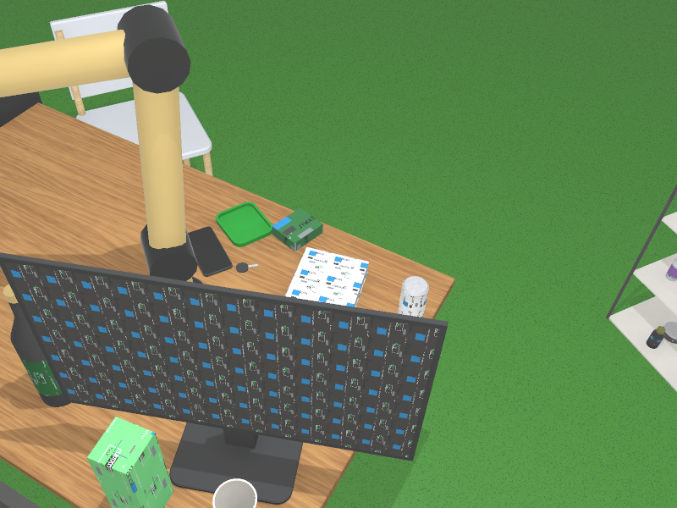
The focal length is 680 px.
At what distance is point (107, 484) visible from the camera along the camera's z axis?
1.06m

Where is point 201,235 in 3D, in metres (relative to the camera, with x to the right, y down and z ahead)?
(-0.319, -0.043, 1.599)

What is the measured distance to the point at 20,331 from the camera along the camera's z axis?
1.14 m

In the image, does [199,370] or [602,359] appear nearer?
[199,370]

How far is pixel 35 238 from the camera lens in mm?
1584

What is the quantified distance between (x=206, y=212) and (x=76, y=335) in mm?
668

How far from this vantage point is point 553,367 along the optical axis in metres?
2.53

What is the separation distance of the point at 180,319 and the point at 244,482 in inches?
12.66

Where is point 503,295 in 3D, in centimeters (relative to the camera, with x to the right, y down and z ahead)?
(66.4, 16.6, 276.0)

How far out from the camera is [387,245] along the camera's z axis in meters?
2.92

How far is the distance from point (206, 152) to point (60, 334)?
1.65 m

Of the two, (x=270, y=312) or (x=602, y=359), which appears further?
(x=602, y=359)

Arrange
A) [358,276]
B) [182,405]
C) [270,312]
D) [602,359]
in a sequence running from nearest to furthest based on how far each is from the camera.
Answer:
[270,312] → [182,405] → [358,276] → [602,359]

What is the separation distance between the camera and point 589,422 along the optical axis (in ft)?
7.81

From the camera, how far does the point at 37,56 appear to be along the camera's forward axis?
3.353 ft

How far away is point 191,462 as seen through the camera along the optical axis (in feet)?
3.99

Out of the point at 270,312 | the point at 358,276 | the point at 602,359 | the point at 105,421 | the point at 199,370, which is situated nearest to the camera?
the point at 270,312

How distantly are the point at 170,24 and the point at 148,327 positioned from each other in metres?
0.45

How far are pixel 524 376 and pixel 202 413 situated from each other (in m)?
1.63

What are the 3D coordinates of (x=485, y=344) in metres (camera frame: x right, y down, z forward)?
(0.556, 0.341, 2.592)

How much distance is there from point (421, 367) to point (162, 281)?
37.2 centimetres

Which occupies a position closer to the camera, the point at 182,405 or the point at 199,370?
the point at 199,370

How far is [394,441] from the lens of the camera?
1.12 meters
